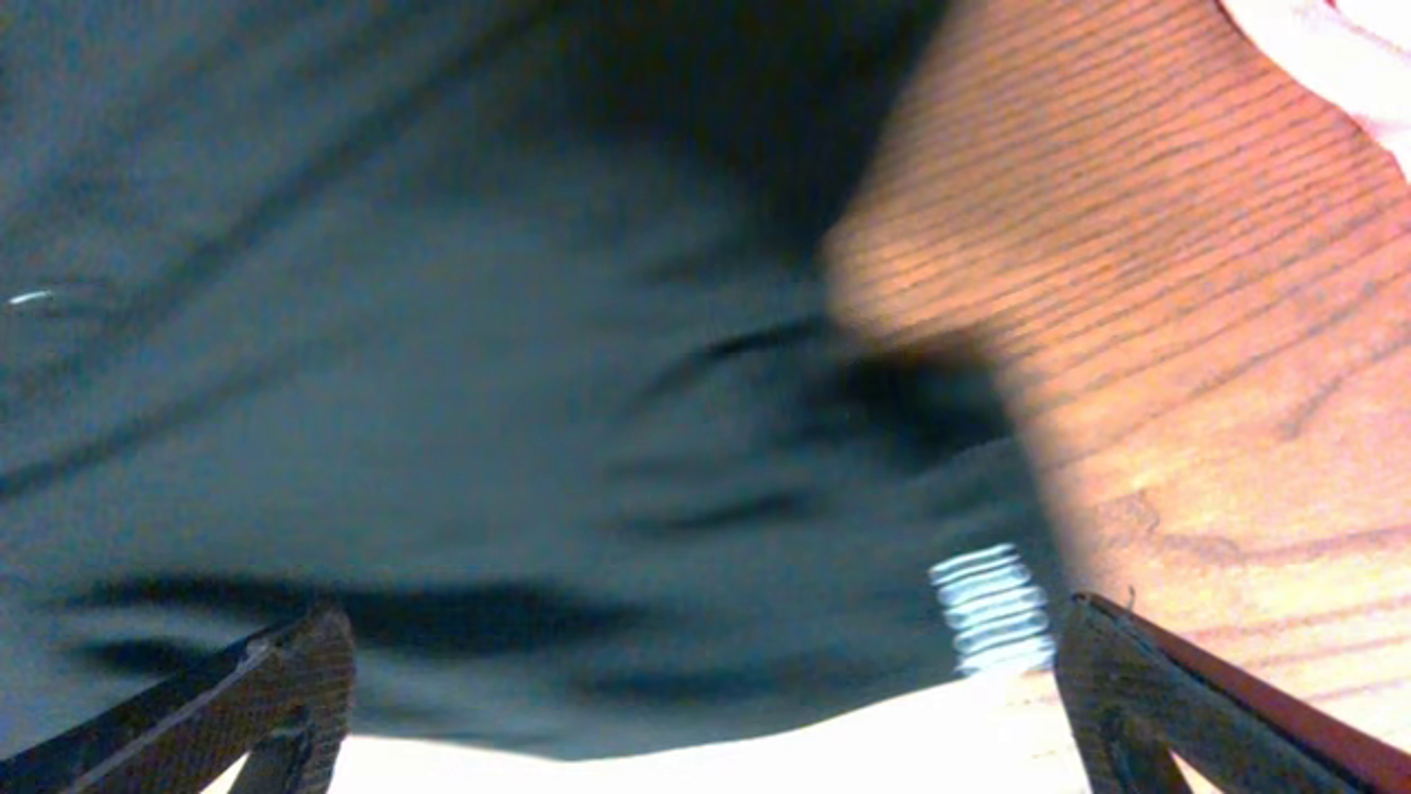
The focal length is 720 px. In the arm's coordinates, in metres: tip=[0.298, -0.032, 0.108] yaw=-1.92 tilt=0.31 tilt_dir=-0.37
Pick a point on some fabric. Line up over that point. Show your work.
Fabric: at (433, 373)
Spot straight below the gripper: (698, 463)
Gap right in the picture ≈ -0.079 m
Gap up in the picture ≈ 0.028 m
Picture right, in the arm's axes = (cos(yaw), sin(yaw)) = (cos(-1.92), sin(-1.92)) = (-0.342, -0.940)
Picture up, in the arm's axes = (-sin(yaw), cos(yaw)) = (0.940, -0.342)
Move = gap right × picture right + gap up × picture up = -0.079 × (-0.342, -0.940) + 0.028 × (0.940, -0.342) = (0.053, 0.065) m
New position = tip + move = (0.298, -0.032) + (0.053, 0.065) = (0.351, 0.033) m
Distance to move = √(0.053² + 0.065²) = 0.084 m
Lined up already (within 0.02 m)? 0.084 ≥ 0.02, so no
